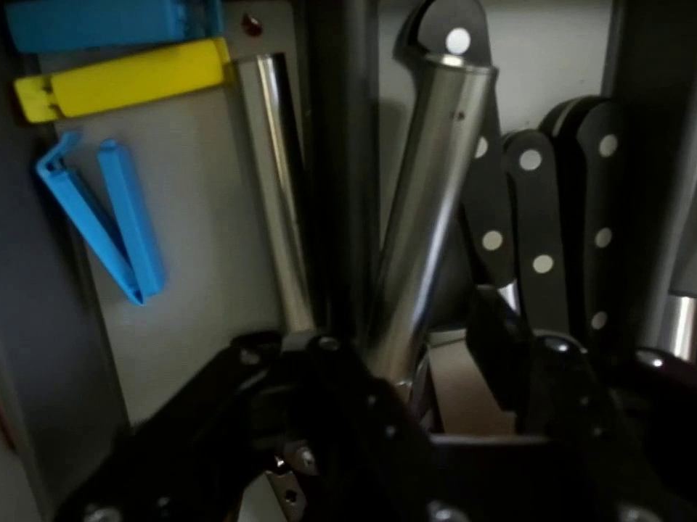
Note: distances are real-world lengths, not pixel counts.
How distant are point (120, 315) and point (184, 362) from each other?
31 mm

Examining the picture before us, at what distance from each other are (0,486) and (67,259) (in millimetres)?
118

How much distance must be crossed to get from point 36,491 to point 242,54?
0.17 m

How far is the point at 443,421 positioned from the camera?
0.22 meters

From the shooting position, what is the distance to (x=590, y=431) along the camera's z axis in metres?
0.09

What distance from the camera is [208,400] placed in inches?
4.00

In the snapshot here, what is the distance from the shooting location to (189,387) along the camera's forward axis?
0.11m

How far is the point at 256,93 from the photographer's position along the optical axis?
0.16m

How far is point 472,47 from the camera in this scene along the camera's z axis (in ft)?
0.56

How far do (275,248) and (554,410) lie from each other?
10.8 centimetres

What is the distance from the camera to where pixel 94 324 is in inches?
7.76

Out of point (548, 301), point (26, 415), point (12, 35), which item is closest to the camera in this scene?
point (12, 35)

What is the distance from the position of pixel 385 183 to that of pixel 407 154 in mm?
50

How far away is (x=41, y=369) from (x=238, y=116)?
10.8cm

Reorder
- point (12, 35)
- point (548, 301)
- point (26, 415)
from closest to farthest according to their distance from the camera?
point (12, 35), point (26, 415), point (548, 301)

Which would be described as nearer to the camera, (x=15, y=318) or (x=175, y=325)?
(x=15, y=318)

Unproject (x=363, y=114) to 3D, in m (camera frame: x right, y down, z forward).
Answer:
(0.005, -0.046, 0.169)

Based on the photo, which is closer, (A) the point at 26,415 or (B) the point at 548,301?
(A) the point at 26,415

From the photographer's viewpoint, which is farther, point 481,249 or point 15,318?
point 481,249

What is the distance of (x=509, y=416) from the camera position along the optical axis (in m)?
0.22

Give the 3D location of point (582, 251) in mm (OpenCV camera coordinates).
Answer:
(84, -4, 198)

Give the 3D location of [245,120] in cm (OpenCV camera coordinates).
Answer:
(-3.4, -4.6, 17.3)

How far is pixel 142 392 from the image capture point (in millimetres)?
214
